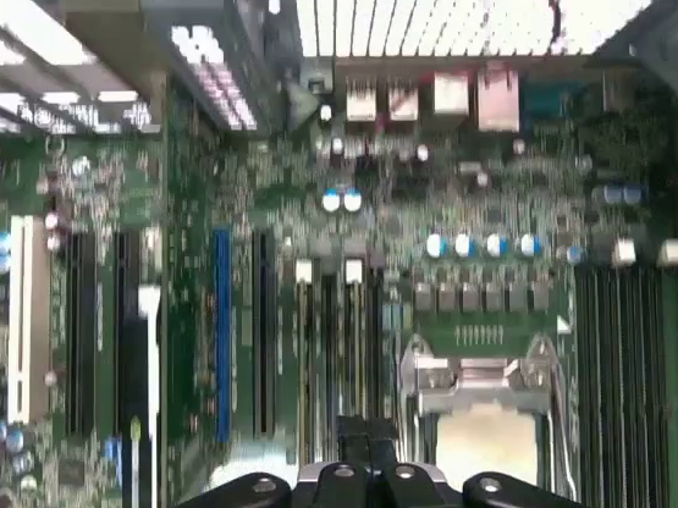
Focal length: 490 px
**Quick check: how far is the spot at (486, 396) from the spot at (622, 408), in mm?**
approximately 63 millimeters

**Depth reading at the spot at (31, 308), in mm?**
approximately 201 millimeters

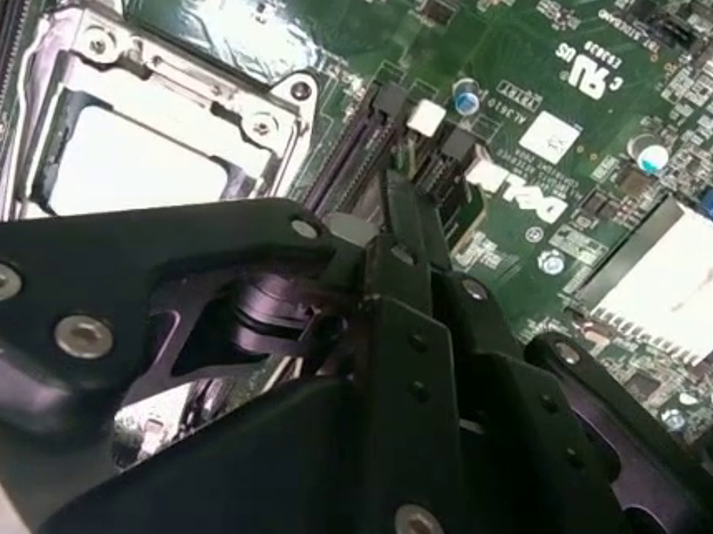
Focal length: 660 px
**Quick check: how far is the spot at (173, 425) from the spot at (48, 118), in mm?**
approximately 126 millimeters

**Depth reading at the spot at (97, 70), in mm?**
approximately 167 millimeters

